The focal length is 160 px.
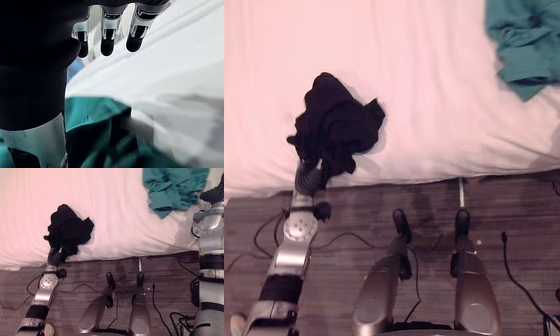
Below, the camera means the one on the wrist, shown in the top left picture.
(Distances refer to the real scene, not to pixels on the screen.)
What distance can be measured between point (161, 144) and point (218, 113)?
4.2cm

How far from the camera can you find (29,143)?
0.06 m

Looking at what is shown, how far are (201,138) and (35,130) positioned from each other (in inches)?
3.96

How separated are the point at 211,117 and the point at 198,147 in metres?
0.03

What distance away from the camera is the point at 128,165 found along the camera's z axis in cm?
11.2

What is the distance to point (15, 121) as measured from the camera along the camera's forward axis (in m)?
0.06

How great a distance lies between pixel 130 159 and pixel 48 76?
8.7 cm

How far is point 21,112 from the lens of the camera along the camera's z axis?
58 millimetres

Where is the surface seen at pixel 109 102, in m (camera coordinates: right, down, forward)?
(-0.003, 0.021, 0.186)

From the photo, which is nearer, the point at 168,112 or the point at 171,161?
the point at 171,161

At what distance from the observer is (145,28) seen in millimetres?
152

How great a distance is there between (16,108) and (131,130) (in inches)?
4.99

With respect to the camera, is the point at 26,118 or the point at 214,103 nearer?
the point at 26,118

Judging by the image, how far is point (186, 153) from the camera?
0.11 m

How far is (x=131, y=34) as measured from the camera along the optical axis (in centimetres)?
16.5

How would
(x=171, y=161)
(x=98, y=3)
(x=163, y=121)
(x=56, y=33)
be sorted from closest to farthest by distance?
(x=56, y=33) → (x=98, y=3) → (x=171, y=161) → (x=163, y=121)

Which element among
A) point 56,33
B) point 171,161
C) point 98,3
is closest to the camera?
point 56,33

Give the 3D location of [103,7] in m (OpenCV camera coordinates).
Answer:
(-0.007, -0.062, 0.134)

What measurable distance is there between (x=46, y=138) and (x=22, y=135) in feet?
0.03

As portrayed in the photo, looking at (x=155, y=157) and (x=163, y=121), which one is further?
(x=163, y=121)

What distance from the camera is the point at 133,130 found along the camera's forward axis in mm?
163

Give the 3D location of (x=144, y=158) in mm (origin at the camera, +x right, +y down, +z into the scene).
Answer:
(22, 51, 115)

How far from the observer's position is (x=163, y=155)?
115 millimetres
